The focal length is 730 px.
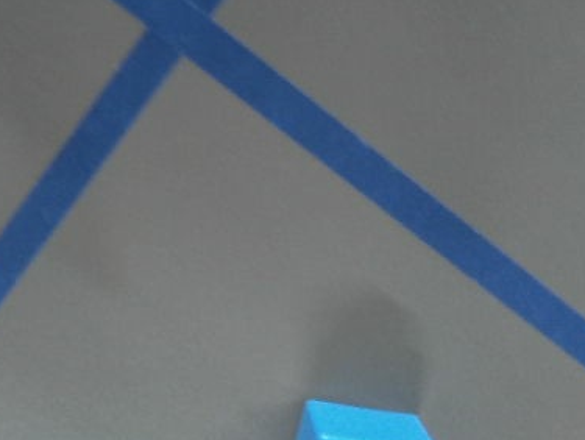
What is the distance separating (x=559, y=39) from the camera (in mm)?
175

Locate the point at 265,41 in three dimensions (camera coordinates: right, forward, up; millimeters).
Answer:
(-6, 166, 40)

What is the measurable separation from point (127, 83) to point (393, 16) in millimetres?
62

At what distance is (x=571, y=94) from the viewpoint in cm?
17.9

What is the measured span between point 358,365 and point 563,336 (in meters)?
0.055

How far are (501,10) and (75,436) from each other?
14.9 centimetres

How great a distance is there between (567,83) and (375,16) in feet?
0.161

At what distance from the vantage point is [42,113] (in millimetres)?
163

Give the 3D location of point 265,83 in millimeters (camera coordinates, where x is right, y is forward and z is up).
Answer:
(-6, 169, 31)

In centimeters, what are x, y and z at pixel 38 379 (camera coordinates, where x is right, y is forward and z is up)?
(-6.5, 18.1, -4.1)

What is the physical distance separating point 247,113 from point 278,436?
0.087m

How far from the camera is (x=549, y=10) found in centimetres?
17.3

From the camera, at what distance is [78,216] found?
171 millimetres

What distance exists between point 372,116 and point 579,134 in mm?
51

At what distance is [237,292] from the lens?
7.17 inches

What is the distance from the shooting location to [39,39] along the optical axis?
0.159 m

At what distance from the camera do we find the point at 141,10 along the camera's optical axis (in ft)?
0.526

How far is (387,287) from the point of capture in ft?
0.613
